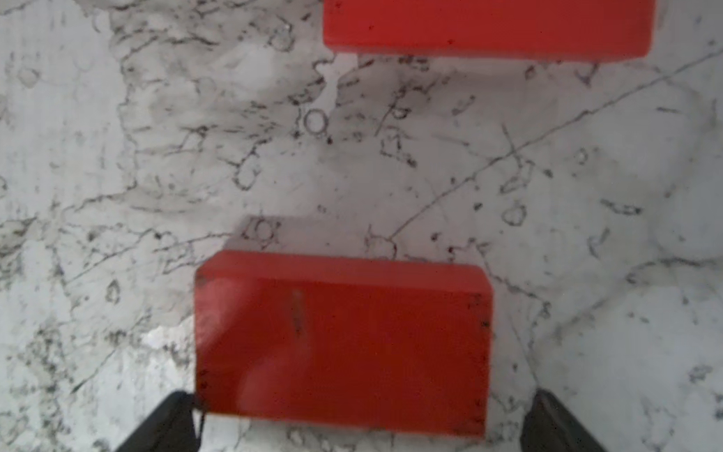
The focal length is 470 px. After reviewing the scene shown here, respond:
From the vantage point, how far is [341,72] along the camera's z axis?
0.335 ft

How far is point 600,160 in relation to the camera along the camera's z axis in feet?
0.33

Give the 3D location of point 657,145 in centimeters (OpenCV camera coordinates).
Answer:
(6.4, -1.7, 9.9)

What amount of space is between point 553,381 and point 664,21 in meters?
0.08

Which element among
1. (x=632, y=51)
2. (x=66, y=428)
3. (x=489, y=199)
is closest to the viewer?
(x=632, y=51)

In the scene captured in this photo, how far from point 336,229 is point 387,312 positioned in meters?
0.02

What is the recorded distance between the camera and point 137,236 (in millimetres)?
115

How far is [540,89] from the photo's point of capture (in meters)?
0.10

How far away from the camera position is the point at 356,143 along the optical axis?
0.346ft

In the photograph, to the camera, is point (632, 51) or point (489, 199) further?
point (489, 199)

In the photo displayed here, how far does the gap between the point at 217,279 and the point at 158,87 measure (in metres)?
0.04

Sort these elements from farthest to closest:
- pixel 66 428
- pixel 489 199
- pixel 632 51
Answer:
pixel 66 428
pixel 489 199
pixel 632 51

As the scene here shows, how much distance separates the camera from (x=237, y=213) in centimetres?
11.2

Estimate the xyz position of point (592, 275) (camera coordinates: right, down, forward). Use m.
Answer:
(0.051, 0.010, 0.106)

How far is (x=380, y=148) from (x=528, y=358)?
5.6 centimetres

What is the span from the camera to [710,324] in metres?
0.11

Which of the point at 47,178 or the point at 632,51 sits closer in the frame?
the point at 632,51

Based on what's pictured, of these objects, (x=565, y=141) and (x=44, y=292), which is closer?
(x=565, y=141)

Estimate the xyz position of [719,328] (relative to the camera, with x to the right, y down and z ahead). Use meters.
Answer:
(0.079, 0.020, 0.106)

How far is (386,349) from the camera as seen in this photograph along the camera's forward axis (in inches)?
3.84

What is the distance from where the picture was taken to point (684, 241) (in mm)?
103
